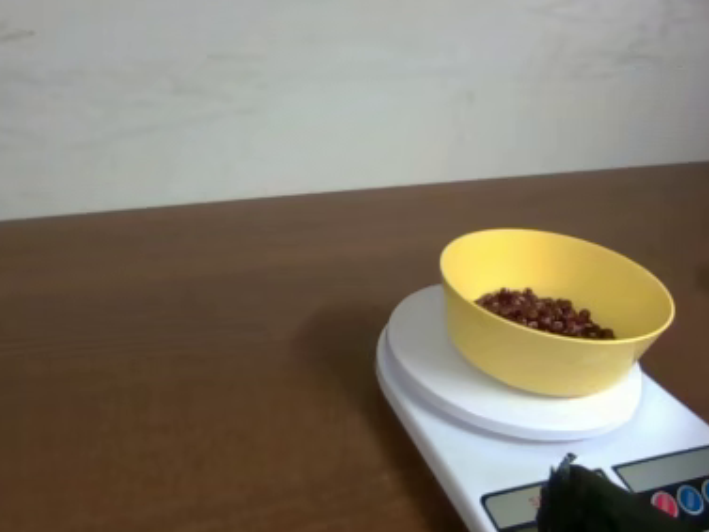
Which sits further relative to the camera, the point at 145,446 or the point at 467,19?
the point at 467,19

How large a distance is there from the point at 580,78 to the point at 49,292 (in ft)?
1.957

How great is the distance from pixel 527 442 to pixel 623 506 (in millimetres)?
250

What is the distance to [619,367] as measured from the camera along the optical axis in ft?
1.047

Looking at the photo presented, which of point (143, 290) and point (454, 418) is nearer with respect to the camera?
point (454, 418)

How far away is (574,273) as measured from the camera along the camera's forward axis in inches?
15.78

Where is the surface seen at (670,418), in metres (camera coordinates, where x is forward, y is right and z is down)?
(0.353, 0.168, 0.082)

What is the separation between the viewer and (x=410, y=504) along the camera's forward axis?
1.017 feet

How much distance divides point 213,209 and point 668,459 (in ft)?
1.437

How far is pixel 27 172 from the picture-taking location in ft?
1.769

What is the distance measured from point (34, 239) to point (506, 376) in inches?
16.63

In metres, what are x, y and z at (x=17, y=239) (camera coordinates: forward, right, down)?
(0.518, -0.305, -0.024)

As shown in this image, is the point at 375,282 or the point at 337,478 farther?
the point at 375,282

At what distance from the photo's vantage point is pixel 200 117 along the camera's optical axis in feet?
1.894

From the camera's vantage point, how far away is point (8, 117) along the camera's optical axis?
512 millimetres

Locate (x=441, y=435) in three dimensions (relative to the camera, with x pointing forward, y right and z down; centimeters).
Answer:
(32.2, 4.3, 8.7)

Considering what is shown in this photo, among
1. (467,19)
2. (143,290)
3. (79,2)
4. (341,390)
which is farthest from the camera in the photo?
(467,19)

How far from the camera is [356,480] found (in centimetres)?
31.9

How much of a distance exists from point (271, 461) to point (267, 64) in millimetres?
394

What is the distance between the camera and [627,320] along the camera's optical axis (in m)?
0.374

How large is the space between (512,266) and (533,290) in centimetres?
2.1

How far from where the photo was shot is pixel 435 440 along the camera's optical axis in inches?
12.56

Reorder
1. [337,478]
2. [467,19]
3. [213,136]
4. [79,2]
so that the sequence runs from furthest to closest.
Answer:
[467,19], [213,136], [79,2], [337,478]
